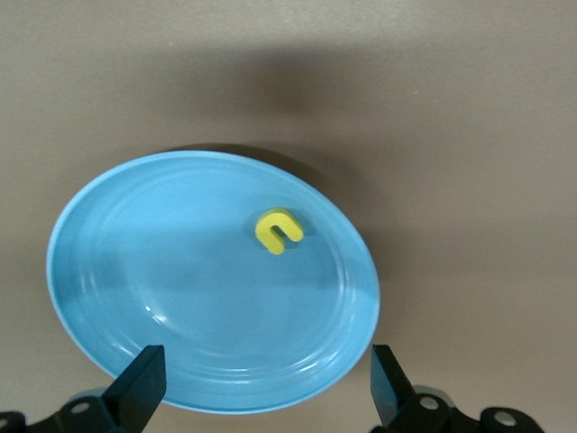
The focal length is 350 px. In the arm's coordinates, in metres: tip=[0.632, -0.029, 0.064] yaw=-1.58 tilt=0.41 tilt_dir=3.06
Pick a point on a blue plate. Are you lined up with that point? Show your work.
Blue plate: at (159, 261)
Where the gripper would land: (277, 267)
Error right in the picture ≈ -0.076 m
Error up in the picture ≈ 0.005 m
Picture right, in the arm's axes = (cos(yaw), sin(yaw)) = (cos(-1.58), sin(-1.58)) = (-0.009, -1.000)
Picture up, in the arm's axes = (-sin(yaw), cos(yaw)) = (1.000, -0.009)
Move = error right * picture right + error up * picture up = -0.076 * (-0.009, -1.000) + 0.005 * (1.000, -0.009) = (0.006, 0.076) m
New position = tip + move = (0.632, -0.029) + (0.006, 0.076) = (0.638, 0.047) m
Distance to move = sqrt(0.006^2 + 0.076^2) = 0.076 m
Lined up (within 0.02 m)? 0.076 >= 0.02, so no
